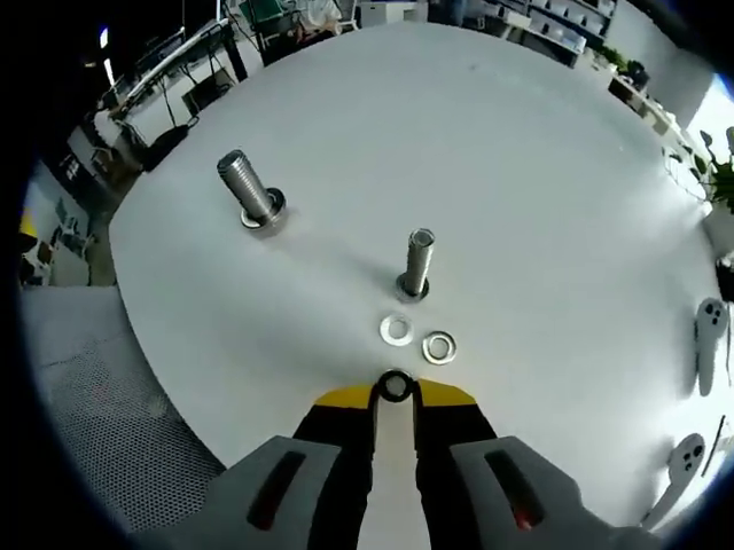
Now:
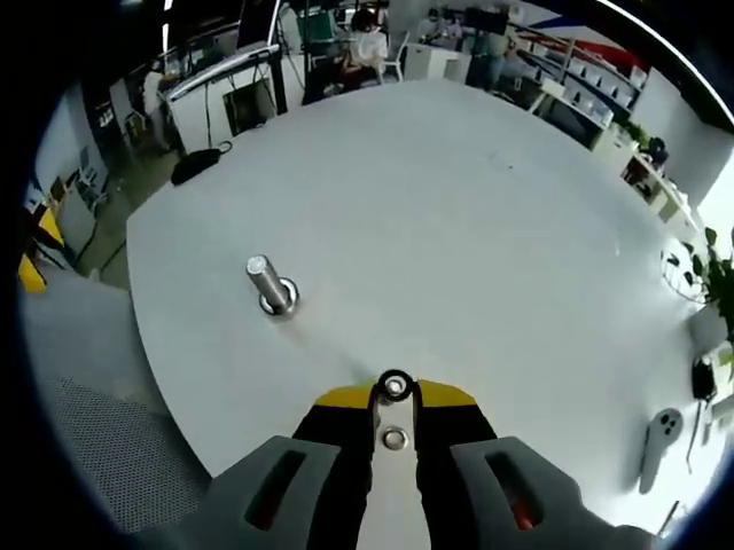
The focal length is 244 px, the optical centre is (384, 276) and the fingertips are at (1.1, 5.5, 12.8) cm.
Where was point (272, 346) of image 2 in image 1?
[259, 263]
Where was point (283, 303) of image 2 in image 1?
[267, 212]
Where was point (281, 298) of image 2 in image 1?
[264, 206]
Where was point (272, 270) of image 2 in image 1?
[252, 173]
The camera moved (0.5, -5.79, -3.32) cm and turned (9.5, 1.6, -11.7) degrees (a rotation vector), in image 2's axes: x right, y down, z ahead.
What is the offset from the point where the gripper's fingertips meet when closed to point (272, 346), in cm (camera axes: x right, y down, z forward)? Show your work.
In image 1: (259, 263)
Lens distortion: too large to triangulate
Depth by eye ≈ 18.6 cm
Right of the camera ≈ -9.6 cm
Down from the camera ≈ 6.0 cm
From the fingertips = (right, down, depth) - fingertips = (-9.6, 6.0, 18.6) - (1.1, 5.5, 12.8) = (-10.7, 0.5, 5.8) cm
Between the fingers? no
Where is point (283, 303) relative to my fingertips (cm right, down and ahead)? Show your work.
In image 1: (267, 212)
Lens distortion: too large to triangulate
Depth by eye ≈ 18.8 cm
Right of the camera ≈ -8.3 cm
Down from the camera ≈ 2.2 cm
From the fingertips = (right, down, depth) - fingertips = (-8.3, 2.2, 18.8) - (1.1, 5.5, 12.8) = (-9.4, -3.3, 6.0) cm
Between the fingers? no
